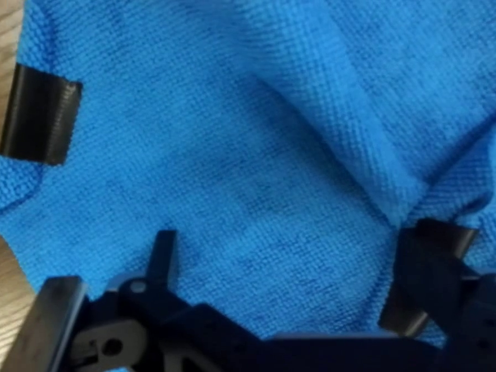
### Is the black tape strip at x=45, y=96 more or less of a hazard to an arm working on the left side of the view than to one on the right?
More

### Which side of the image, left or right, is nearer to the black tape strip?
Left

